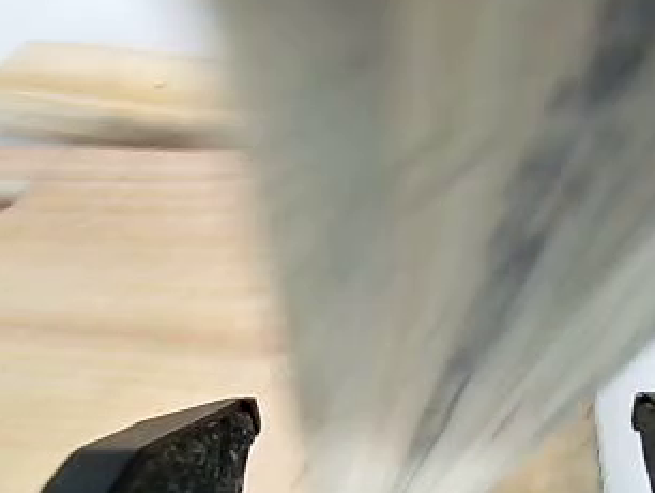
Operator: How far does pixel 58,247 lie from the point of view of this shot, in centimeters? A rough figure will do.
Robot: 19cm
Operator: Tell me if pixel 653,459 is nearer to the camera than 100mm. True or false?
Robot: true
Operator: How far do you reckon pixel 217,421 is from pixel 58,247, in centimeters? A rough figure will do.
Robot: 12cm
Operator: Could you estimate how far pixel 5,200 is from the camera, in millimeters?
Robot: 207mm
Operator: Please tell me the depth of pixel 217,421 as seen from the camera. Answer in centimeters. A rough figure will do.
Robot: 9cm
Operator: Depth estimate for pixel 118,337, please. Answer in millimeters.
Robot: 164mm
